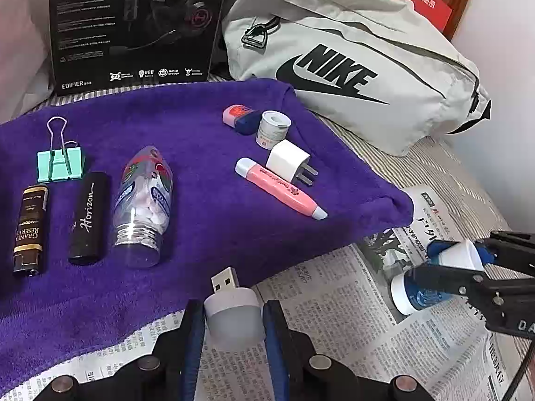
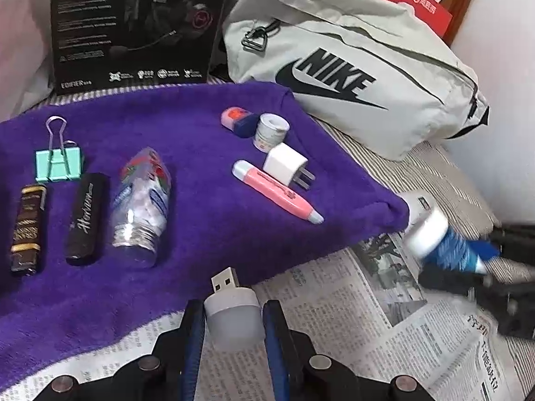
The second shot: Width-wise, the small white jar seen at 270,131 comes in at 3.0 centimeters.
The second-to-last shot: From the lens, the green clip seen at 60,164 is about 20.4 centimeters away.
